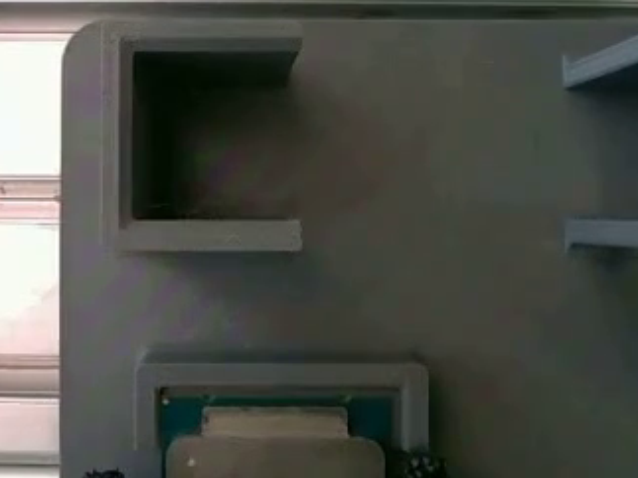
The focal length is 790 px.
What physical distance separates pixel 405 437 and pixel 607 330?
0.051m

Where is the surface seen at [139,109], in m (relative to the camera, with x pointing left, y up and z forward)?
(0.032, 0.023, 0.136)

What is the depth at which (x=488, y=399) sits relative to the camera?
0.175 meters

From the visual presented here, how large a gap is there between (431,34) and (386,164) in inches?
1.17

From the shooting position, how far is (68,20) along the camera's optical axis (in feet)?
0.553

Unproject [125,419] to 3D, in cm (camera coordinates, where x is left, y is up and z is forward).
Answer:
(4.1, -3.8, 16.4)

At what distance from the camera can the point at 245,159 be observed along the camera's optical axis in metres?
0.167

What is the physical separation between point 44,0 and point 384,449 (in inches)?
4.73

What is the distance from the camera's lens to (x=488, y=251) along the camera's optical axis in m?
0.174

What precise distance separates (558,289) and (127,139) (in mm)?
99

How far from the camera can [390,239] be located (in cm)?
17.1

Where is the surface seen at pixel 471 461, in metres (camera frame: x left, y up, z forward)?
(-0.032, -0.047, 0.175)

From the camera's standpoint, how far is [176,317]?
166mm

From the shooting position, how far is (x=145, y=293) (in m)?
0.165

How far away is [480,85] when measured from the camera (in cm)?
17.2

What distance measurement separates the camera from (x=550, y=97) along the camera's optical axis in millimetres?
174

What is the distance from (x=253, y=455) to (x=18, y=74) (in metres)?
0.096
